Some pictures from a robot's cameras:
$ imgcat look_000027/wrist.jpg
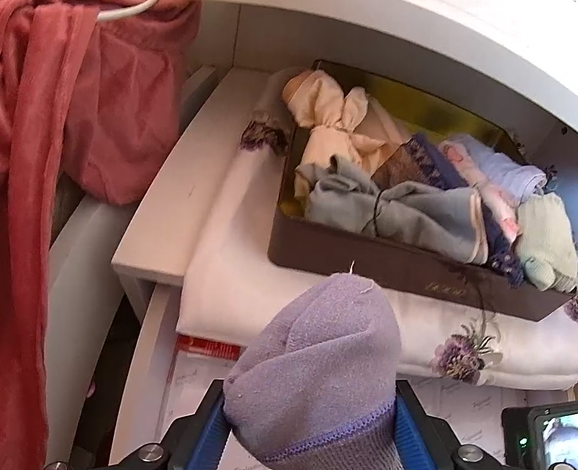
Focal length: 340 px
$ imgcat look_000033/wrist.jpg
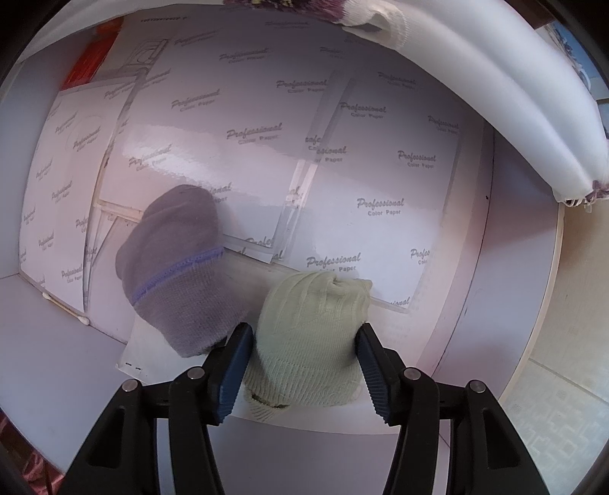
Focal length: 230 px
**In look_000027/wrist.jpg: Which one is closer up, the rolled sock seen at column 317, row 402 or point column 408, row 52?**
rolled sock seen at column 317, row 402

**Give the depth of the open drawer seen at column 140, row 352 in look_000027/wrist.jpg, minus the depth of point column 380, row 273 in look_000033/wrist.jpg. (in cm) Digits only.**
7.4

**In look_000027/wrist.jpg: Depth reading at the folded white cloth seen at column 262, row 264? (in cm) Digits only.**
24.3

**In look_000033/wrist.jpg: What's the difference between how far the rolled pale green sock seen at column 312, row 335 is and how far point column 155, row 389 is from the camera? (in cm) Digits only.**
5.1

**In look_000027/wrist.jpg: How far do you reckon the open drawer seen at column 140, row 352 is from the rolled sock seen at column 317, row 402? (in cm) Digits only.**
19.3

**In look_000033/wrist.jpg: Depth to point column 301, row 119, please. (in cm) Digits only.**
14.1

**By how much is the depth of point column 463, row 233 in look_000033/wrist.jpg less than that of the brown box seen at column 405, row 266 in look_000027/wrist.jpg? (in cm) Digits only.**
6.0

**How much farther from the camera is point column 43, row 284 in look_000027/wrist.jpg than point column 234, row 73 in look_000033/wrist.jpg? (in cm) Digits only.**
2.2

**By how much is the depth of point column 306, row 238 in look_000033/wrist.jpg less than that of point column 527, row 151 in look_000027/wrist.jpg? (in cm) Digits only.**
32.2

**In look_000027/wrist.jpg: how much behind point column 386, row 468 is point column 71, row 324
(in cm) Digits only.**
14.4

